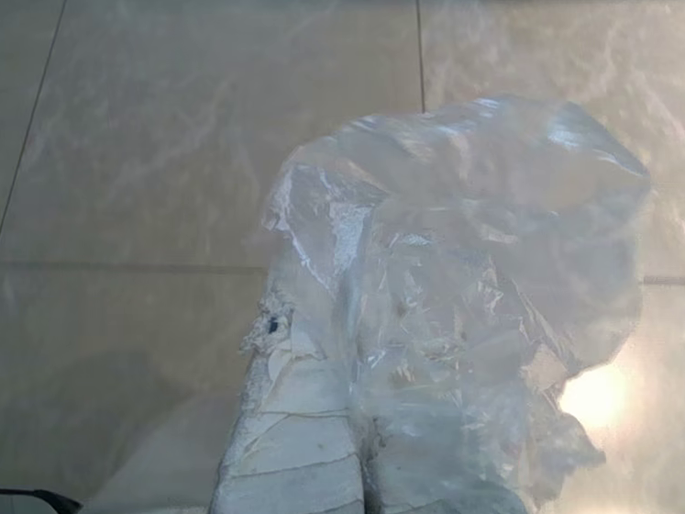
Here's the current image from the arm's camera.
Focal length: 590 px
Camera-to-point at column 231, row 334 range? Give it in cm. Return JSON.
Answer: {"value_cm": 75.1}
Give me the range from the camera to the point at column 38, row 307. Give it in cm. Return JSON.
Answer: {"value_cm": 75.8}
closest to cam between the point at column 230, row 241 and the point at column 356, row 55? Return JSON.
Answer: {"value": "point at column 230, row 241"}
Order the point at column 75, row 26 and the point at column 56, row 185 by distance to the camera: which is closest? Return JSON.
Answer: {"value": "point at column 56, row 185"}
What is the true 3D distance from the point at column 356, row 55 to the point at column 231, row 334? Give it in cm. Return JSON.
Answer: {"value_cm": 50.7}
